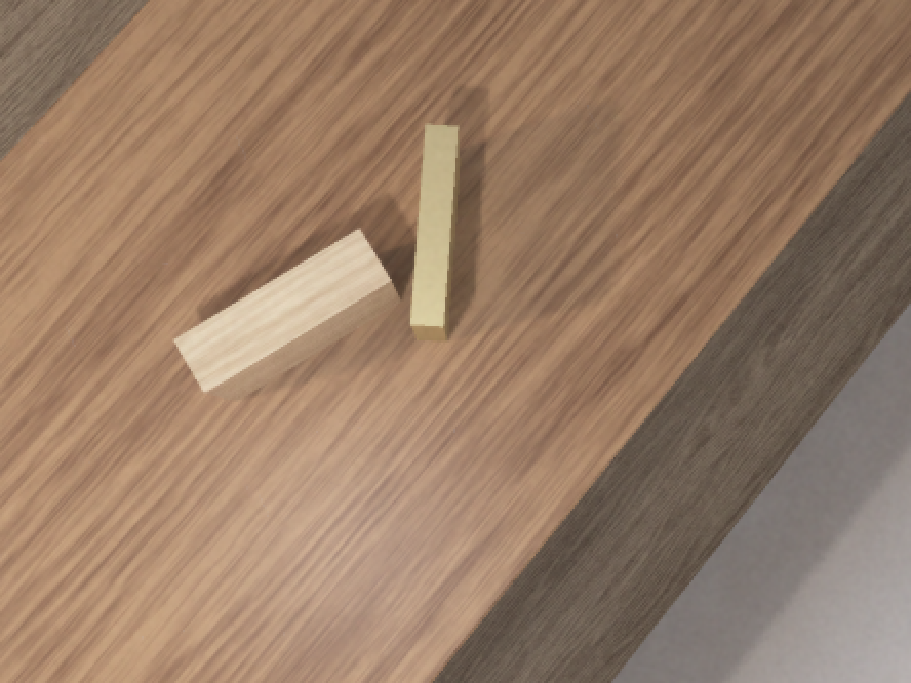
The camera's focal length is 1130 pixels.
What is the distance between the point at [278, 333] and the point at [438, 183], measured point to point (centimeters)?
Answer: 15
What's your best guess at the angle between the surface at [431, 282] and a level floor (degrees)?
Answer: 0
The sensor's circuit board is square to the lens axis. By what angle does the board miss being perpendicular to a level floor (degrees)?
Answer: 84
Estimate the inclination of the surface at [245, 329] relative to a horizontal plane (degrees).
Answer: 0
